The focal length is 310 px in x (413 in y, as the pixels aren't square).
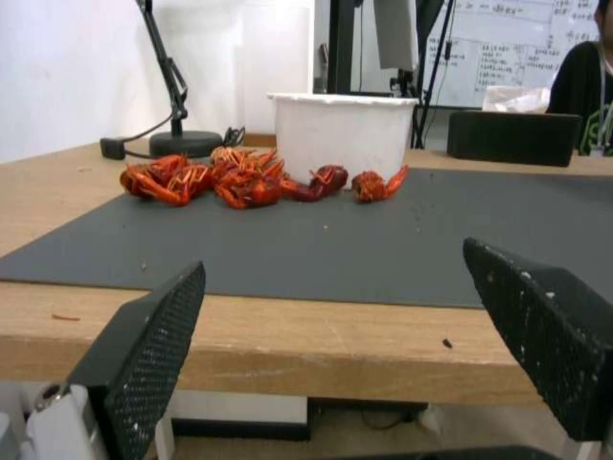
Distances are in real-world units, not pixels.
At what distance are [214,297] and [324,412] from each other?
1.043 meters

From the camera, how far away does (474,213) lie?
349 millimetres

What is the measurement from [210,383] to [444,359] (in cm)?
12.3

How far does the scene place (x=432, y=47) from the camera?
2235 mm

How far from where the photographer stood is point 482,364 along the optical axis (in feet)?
0.511

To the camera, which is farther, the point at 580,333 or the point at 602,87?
the point at 602,87

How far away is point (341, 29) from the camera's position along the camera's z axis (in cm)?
83.0

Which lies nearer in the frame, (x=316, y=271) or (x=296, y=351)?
(x=296, y=351)

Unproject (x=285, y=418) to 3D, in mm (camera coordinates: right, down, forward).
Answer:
(-53, 461, 1037)

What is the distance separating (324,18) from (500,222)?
2.383 metres

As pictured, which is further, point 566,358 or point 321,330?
point 321,330

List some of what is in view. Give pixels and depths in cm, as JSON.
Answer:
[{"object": "white bowl", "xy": [341, 133], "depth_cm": 37.9}, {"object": "red crayfish", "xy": [236, 182], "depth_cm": 33.6}]

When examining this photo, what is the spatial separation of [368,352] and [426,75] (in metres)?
2.480

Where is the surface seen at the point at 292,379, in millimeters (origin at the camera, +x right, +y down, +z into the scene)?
(-5, 57, 164)

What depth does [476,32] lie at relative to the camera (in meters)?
2.201

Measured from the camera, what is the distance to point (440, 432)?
1.073 m

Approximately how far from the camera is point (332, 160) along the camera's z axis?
0.392 metres

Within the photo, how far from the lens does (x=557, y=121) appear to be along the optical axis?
0.602m
